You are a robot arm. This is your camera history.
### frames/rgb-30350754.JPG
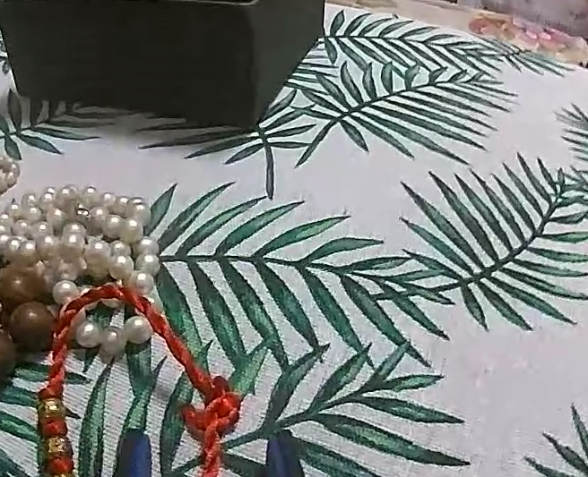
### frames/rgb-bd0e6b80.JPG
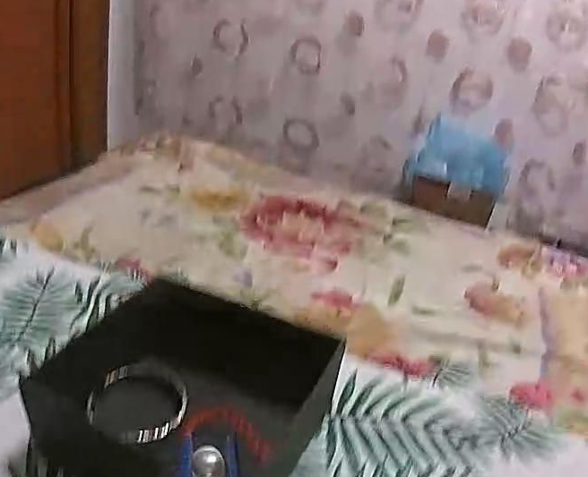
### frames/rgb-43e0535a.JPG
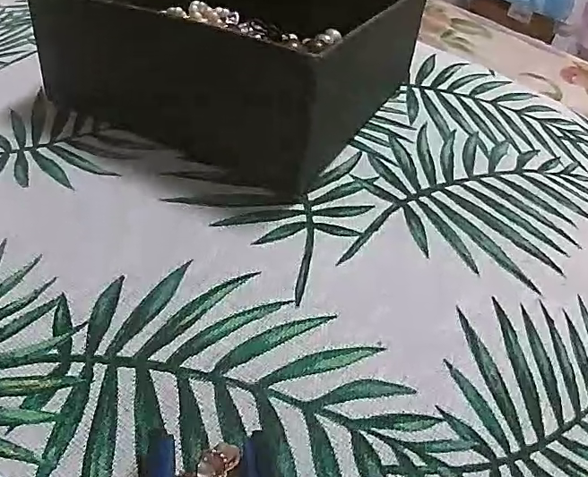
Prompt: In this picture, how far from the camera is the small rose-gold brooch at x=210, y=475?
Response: 12.0 centimetres, roughly.

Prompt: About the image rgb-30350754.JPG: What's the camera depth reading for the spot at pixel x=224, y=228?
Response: Roughly 18.5 centimetres.

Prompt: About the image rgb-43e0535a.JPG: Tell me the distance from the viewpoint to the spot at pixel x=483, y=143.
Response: About 24.4 centimetres.

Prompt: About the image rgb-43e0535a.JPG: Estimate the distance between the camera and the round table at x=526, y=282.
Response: Roughly 18.4 centimetres.

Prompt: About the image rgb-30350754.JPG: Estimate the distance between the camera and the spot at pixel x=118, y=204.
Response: Estimated at 18.0 centimetres.

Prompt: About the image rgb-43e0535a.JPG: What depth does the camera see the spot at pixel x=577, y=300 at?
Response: 18.3 centimetres.

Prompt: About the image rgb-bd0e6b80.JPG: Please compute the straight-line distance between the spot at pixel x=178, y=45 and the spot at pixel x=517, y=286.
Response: 169.9 centimetres or so.

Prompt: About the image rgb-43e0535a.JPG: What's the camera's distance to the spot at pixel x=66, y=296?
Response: Roughly 15.4 centimetres from the viewpoint.

